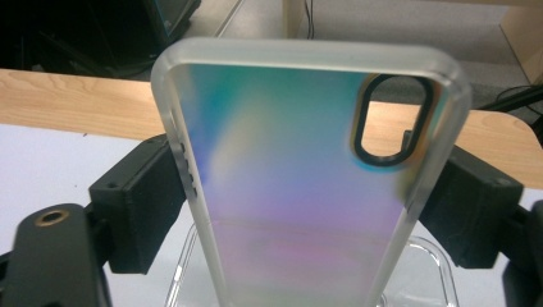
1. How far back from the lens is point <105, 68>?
125.3 centimetres
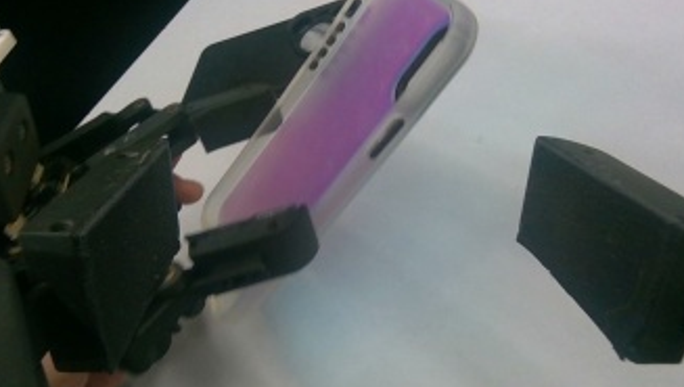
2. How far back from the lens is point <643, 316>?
7.4 centimetres
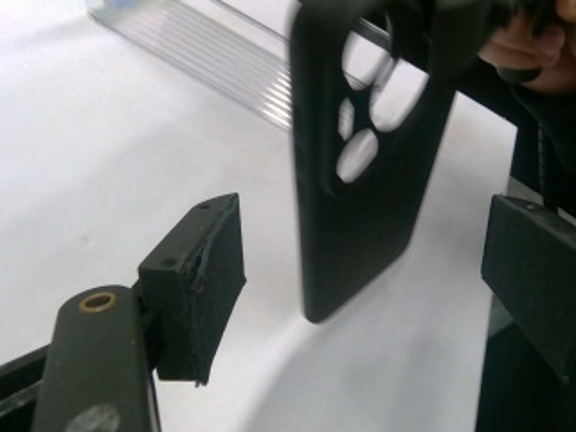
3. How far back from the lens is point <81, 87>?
29.3 centimetres
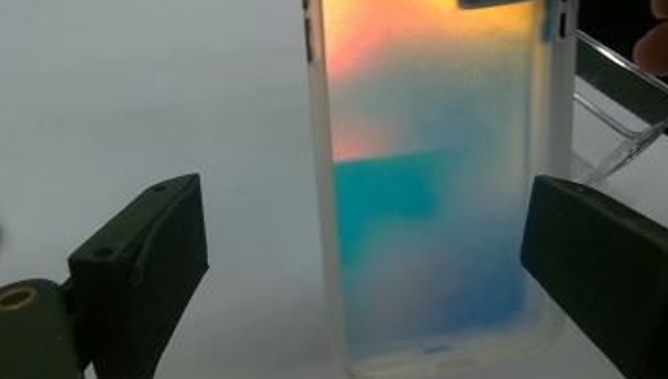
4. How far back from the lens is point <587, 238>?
8.2 centimetres
